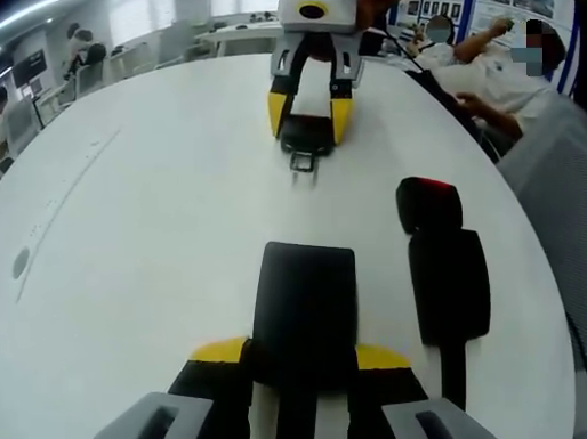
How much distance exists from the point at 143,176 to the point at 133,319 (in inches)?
6.17

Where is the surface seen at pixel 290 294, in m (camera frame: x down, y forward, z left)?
(0.035, 0.109, 0.001)

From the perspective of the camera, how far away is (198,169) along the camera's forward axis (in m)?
0.223

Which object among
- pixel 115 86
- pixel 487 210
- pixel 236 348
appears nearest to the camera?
pixel 236 348

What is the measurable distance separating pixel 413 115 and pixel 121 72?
3884 millimetres

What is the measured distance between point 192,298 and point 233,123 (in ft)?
0.740

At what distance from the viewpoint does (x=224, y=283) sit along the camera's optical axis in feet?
0.482

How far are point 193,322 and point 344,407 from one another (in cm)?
10.0

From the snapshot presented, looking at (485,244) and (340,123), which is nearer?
(485,244)

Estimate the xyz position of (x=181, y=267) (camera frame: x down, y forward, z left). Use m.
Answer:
(0.032, 0.153, 0.078)

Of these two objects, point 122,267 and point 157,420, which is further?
point 122,267

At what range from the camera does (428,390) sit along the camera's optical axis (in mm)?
100

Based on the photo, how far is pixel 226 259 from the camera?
159 mm

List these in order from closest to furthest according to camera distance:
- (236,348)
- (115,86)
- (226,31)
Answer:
(236,348)
(115,86)
(226,31)

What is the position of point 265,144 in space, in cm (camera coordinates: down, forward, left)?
(-8.1, 25.1, 3.0)

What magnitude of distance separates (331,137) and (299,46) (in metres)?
0.116

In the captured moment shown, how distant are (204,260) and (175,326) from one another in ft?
0.165

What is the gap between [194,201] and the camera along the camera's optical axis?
0.638 ft

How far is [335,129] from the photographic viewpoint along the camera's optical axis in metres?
0.232

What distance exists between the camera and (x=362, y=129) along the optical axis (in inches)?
11.07

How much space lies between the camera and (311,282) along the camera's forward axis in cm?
11.2

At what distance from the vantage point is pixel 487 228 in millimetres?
183

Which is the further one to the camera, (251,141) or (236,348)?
(251,141)
